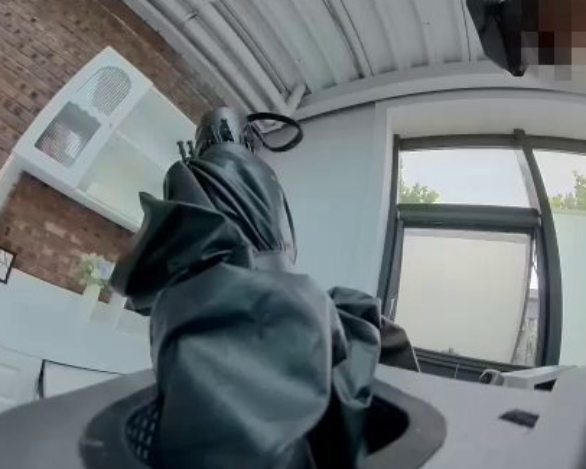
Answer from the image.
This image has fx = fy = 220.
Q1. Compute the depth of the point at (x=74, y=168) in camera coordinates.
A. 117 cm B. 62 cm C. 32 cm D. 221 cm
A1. B

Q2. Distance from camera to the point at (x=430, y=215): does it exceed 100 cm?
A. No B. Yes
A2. B

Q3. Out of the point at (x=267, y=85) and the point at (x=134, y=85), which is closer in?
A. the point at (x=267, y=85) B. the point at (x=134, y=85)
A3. B

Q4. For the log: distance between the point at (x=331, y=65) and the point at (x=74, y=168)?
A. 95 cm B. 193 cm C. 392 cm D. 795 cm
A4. B

